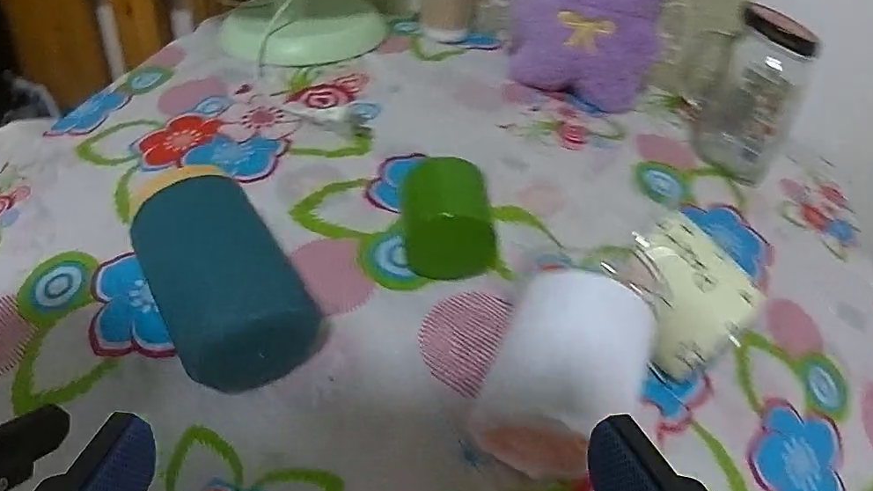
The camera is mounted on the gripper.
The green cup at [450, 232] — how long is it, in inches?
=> 2.6 inches
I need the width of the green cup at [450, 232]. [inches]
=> 1.8 inches
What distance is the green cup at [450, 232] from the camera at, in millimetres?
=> 269 millimetres
